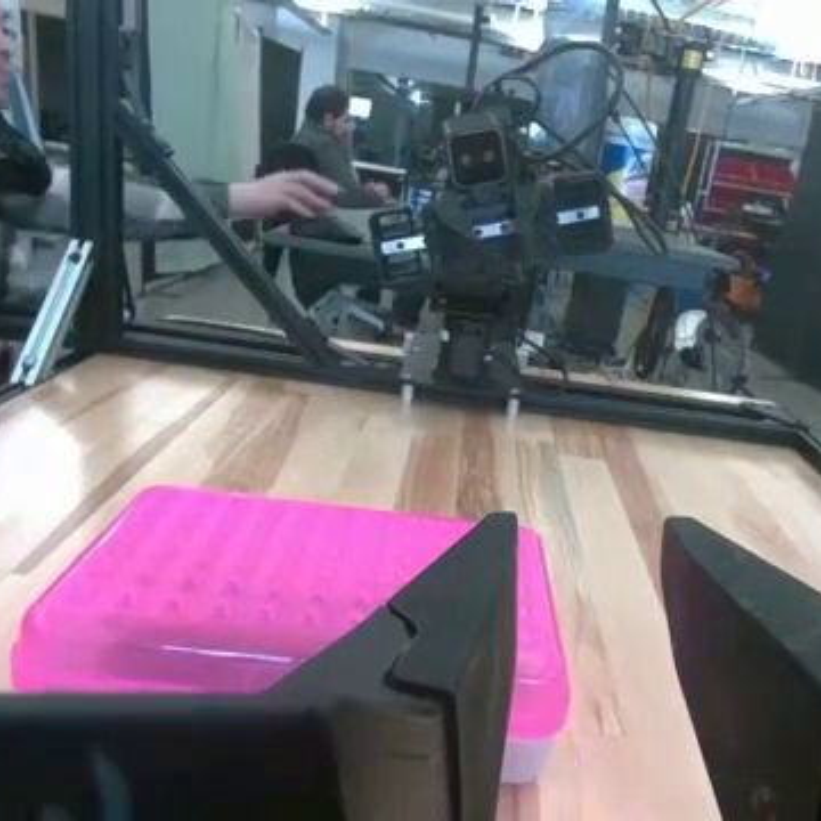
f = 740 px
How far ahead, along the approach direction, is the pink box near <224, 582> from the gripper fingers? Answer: approximately 16.2 cm
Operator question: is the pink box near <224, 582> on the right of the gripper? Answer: no
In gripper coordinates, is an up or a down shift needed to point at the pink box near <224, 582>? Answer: down
